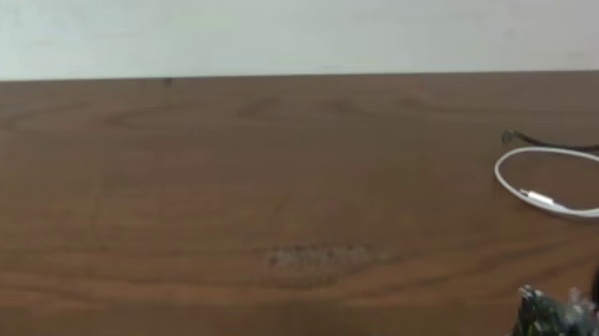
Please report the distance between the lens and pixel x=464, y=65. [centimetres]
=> Approximately 63.7 cm.
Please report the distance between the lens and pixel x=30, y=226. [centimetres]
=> Approximately 37.2 cm.
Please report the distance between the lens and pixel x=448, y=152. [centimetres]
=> Approximately 48.8 cm.
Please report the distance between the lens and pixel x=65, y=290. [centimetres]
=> Approximately 32.2 cm.
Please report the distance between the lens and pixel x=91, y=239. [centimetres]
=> Approximately 36.4 cm.
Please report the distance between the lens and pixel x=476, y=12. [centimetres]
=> Approximately 60.5 cm.
